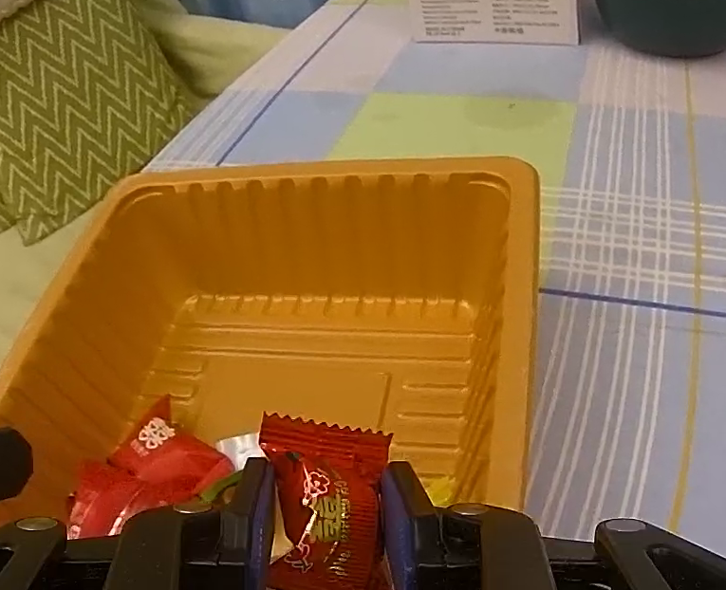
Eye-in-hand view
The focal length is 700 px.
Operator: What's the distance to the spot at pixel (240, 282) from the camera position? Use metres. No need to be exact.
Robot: 0.36 metres
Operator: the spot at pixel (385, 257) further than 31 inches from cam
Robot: no
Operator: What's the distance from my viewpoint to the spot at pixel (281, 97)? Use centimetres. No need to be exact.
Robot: 52 centimetres
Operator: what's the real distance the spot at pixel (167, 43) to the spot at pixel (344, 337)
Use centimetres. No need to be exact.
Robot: 102 centimetres
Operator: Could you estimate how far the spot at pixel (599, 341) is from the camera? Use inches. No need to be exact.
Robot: 12 inches
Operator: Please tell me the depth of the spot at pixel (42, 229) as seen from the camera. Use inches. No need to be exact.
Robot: 41 inches
